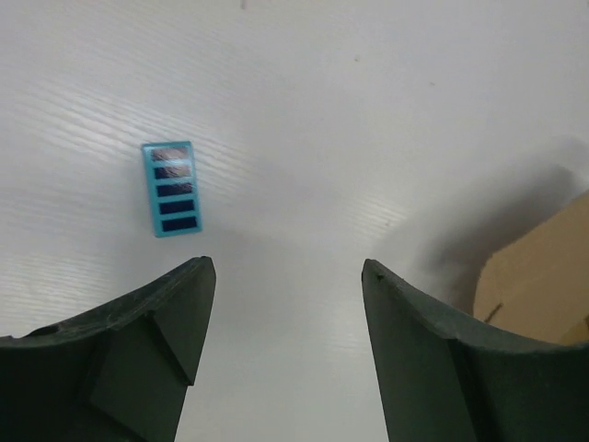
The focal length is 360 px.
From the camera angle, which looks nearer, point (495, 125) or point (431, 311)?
point (431, 311)

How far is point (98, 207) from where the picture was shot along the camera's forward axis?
22.1 cm

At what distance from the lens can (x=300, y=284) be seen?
0.924 feet

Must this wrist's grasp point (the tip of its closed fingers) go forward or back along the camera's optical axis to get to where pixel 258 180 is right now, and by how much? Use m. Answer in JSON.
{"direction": "forward", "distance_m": 0.107}

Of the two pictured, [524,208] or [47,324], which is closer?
[47,324]

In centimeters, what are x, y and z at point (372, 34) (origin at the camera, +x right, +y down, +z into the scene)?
(5.7, -14.6, 27.6)

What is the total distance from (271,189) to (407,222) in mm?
127

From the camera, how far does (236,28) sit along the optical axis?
237 millimetres

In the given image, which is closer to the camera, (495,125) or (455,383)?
(455,383)

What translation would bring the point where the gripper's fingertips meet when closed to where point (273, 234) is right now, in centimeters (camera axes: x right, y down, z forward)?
(-1.4, -0.9, 11.8)

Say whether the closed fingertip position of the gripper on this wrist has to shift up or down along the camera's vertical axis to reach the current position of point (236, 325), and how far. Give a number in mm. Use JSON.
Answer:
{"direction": "down", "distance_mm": 58}

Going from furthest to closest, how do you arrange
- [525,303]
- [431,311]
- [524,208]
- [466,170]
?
[524,208] > [466,170] > [525,303] > [431,311]

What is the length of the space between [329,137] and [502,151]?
189mm

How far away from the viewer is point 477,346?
6.0cm

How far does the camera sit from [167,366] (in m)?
0.100

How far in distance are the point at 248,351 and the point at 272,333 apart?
0.022 m

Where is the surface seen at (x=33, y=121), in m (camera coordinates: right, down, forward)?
(-0.150, -0.059, 0.202)

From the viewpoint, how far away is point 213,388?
0.874 ft

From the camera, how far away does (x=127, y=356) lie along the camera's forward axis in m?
0.076

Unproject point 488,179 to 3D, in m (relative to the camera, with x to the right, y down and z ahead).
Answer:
(0.182, -0.044, 0.343)

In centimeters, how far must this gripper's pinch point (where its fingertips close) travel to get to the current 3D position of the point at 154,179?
11.8

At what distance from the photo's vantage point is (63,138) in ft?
0.684

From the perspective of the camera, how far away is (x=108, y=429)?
0.074 m

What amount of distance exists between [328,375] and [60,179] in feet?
0.803

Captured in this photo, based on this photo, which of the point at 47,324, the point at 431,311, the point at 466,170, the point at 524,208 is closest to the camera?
the point at 431,311

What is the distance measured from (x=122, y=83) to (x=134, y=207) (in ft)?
0.248

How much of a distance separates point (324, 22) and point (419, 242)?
19.5cm
